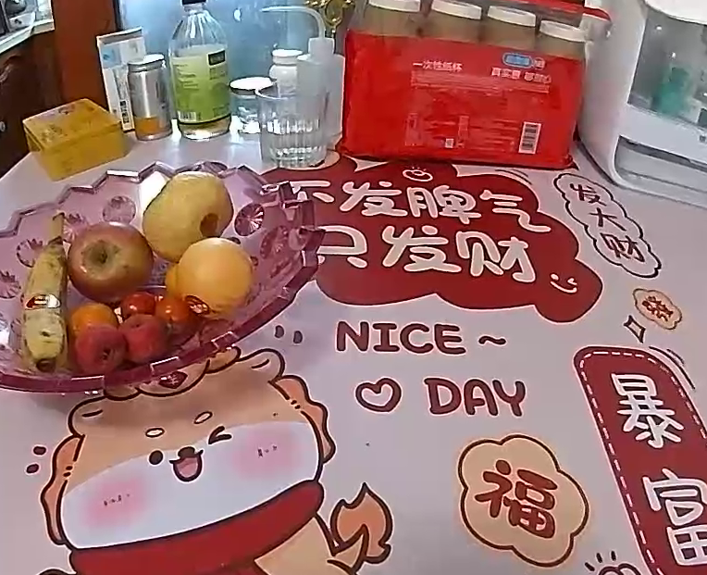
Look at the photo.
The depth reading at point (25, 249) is 41 centimeters.
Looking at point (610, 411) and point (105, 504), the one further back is point (610, 411).
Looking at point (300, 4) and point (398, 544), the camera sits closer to point (398, 544).
